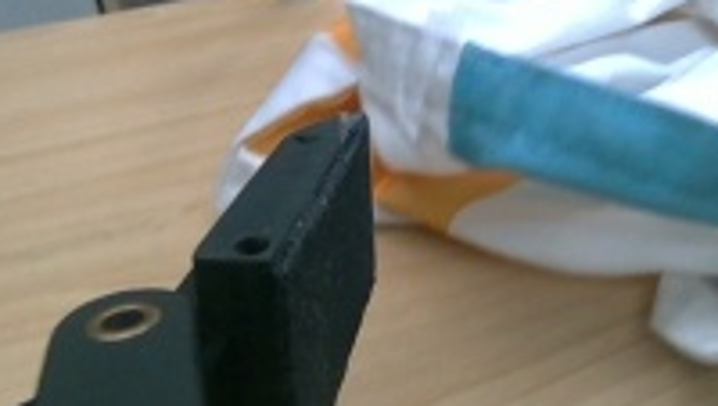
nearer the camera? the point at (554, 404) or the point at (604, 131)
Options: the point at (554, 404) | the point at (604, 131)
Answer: the point at (604, 131)
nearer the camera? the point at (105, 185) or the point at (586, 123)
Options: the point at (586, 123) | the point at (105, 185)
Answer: the point at (586, 123)
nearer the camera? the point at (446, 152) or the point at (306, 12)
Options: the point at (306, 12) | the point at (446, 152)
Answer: the point at (446, 152)
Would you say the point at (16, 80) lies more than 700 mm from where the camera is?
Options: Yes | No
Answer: No
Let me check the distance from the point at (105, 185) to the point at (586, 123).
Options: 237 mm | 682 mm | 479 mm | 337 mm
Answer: 237 mm
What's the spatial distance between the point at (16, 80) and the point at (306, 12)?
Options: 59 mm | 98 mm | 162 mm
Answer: 162 mm
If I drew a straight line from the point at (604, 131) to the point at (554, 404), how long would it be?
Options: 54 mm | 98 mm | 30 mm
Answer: 98 mm
